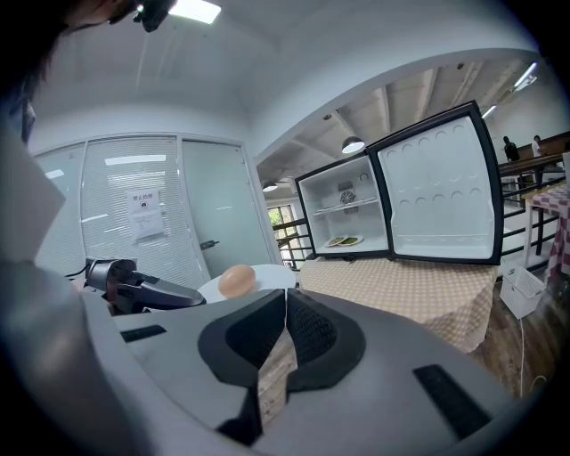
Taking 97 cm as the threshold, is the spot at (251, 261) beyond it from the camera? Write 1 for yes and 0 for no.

1

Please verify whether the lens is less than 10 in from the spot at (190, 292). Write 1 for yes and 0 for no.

1

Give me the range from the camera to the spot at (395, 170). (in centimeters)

Approximately 37.4 cm.

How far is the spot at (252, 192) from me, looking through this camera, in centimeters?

Approximately 193.7 cm.

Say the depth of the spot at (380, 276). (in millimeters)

Approximately 421 mm.

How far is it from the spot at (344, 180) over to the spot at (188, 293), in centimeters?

Approximately 85.2 cm.

